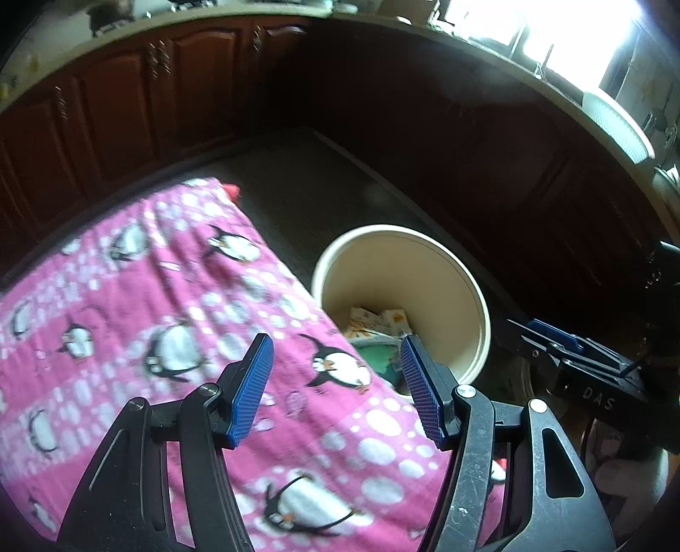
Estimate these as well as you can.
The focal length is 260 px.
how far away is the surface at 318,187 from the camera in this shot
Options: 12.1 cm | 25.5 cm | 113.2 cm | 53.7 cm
113.2 cm
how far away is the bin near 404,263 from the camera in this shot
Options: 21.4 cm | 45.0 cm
45.0 cm
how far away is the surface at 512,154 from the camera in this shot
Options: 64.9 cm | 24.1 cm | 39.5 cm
64.9 cm
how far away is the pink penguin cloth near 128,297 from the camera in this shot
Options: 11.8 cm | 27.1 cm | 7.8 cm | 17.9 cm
17.9 cm
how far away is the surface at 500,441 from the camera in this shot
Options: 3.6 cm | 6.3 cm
6.3 cm
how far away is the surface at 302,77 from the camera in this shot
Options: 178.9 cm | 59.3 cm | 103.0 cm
103.0 cm
